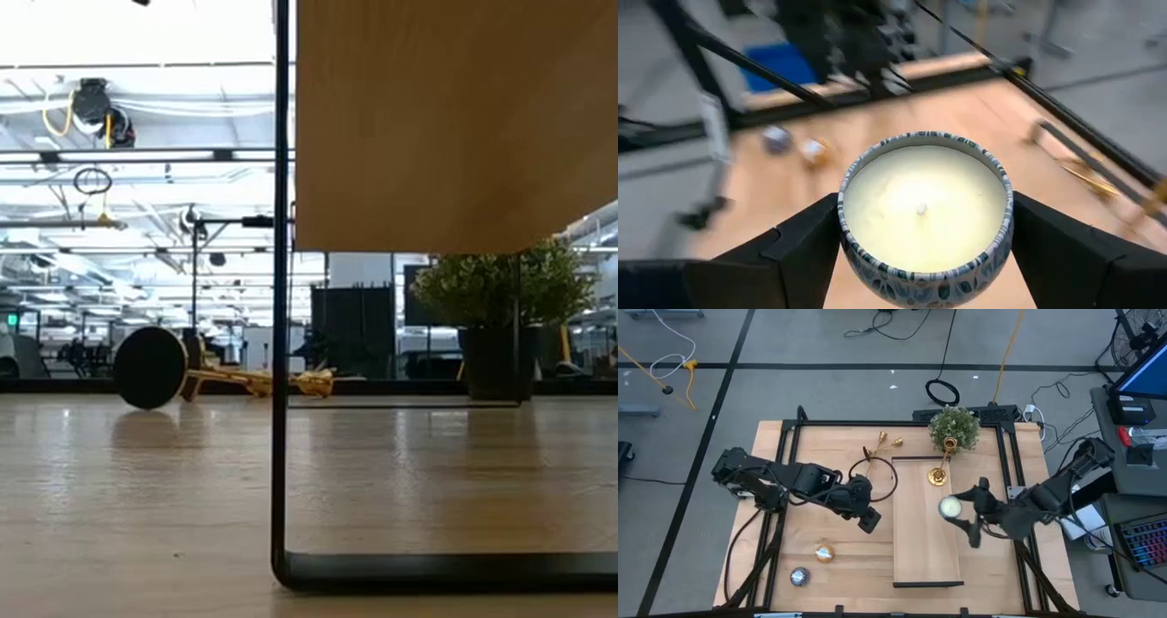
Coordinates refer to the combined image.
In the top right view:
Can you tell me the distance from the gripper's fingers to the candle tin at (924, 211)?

Estimated at 0.5 inches.

